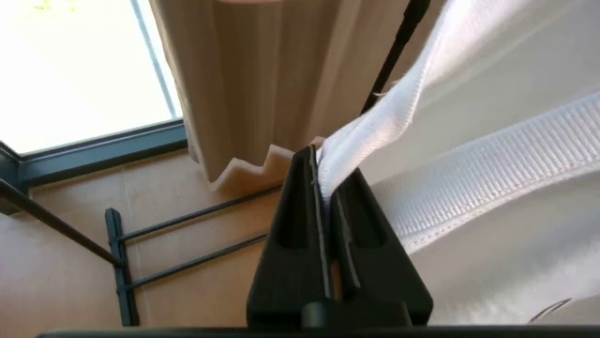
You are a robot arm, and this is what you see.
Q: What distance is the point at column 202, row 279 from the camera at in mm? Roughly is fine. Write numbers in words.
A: One thousand twenty-one millimetres
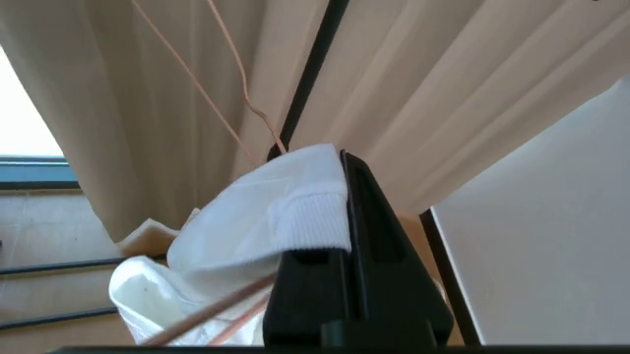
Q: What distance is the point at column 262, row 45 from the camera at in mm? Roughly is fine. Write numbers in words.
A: Four hundred four millimetres
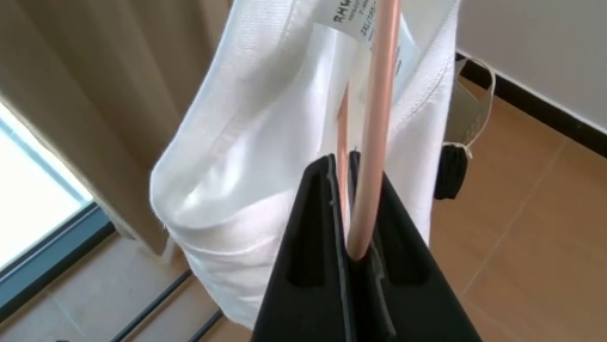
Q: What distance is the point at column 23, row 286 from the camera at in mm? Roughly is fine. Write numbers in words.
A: One thousand one hundred fifty-eight millimetres
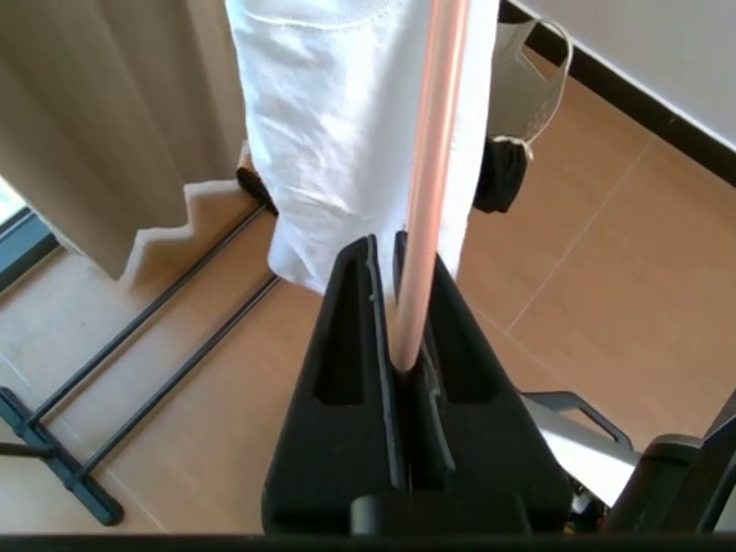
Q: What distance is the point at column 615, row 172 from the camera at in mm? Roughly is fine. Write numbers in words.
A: One thousand five hundred twenty-two millimetres
